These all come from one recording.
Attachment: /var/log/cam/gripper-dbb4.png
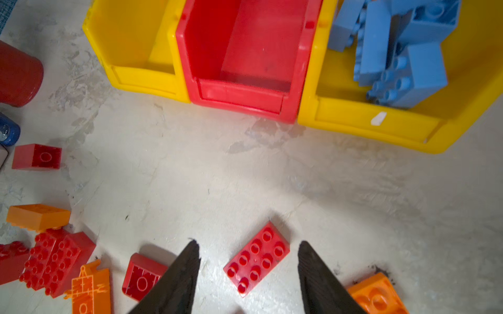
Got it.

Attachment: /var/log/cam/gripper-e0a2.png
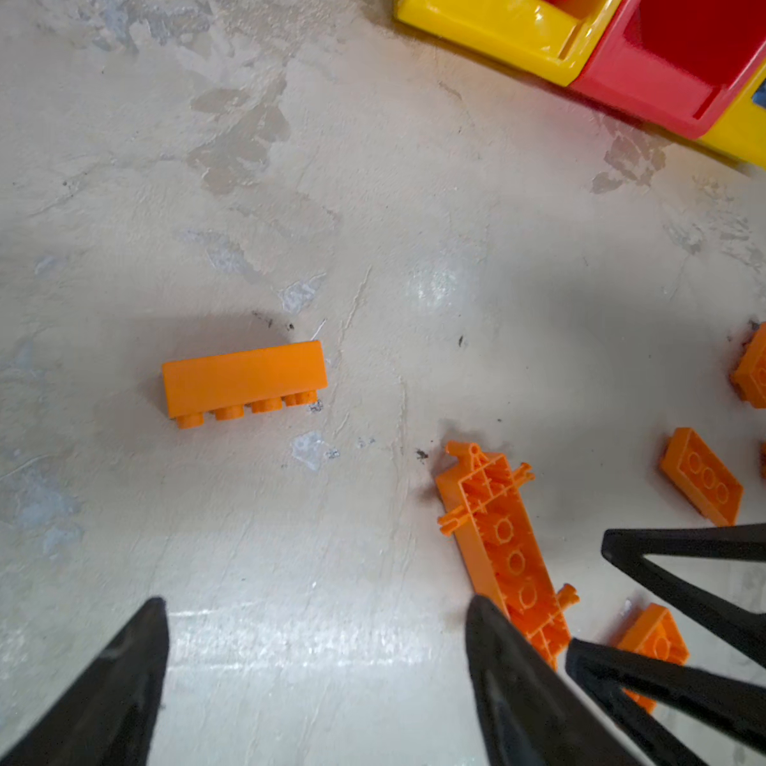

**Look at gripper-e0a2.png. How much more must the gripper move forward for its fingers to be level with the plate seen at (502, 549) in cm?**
approximately 8.8 cm

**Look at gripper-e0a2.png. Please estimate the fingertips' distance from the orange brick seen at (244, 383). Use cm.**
approximately 8.8 cm

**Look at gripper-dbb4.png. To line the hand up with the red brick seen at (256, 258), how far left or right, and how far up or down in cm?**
0.7 cm right / 7.9 cm down

